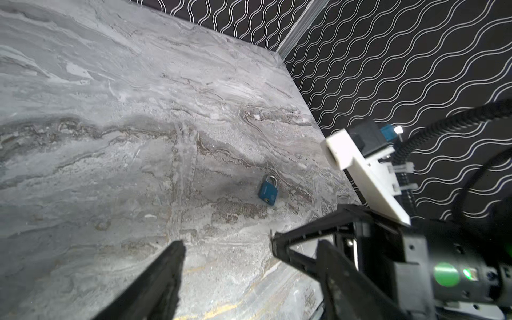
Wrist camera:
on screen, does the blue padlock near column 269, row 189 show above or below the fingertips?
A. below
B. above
B
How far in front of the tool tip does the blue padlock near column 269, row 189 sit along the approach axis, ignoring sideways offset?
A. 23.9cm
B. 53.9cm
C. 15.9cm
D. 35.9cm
A
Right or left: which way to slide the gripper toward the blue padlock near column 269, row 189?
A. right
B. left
A
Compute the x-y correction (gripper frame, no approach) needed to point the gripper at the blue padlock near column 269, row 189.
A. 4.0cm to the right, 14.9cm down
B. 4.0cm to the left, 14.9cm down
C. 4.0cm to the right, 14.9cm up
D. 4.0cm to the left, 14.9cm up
A
